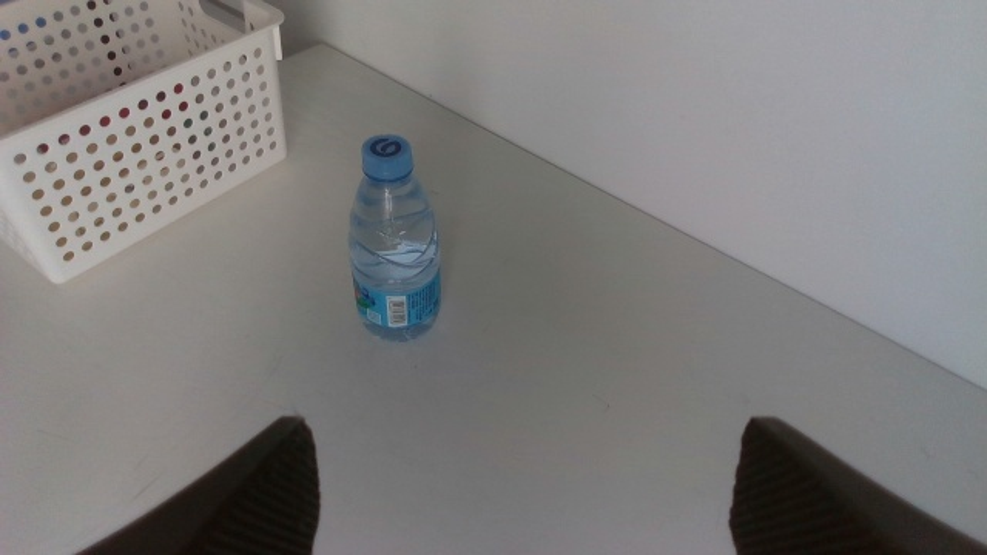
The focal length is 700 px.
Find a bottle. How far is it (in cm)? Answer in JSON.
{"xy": [392, 218], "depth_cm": 45.6}
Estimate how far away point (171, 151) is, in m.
0.562
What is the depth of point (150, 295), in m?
0.561
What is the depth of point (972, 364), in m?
0.538
